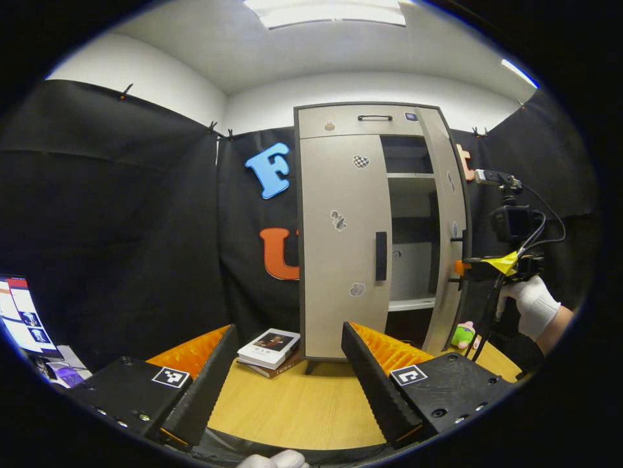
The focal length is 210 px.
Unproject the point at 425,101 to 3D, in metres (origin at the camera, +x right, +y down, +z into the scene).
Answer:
(1.014, -1.279, 1.228)

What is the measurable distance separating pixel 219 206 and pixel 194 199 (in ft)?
0.763

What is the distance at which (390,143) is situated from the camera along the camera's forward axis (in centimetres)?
64.4

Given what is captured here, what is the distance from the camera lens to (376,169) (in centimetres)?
58.7

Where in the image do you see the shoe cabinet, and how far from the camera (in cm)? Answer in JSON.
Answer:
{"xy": [366, 117], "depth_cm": 58.8}

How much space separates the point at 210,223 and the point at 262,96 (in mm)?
1452

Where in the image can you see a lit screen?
[16,312]

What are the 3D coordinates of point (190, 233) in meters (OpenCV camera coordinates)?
(-0.616, -0.004, 0.932)

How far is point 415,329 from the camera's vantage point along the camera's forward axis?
2.202 ft

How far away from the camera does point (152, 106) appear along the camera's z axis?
1.911 ft

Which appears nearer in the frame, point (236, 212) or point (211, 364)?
point (211, 364)

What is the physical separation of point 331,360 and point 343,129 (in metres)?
0.905

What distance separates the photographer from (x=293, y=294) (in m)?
1.165

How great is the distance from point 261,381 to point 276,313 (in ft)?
1.874

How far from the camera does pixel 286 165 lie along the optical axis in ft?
3.846

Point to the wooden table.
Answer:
[295,416]

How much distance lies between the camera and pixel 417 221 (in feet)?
2.811

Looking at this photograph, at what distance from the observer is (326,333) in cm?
61.9

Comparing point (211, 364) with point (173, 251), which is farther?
point (173, 251)

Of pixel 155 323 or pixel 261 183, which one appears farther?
pixel 261 183
